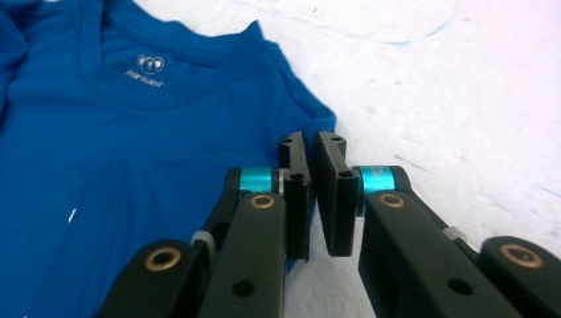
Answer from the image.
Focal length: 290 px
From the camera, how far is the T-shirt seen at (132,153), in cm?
I'd estimate 14.2cm.
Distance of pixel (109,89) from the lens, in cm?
Looks like 16.3cm.
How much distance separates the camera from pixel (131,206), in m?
Around 0.126m.
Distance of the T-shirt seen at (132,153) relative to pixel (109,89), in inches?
About 1.9in apart.
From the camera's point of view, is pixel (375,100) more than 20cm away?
no
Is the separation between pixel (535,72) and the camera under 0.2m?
yes
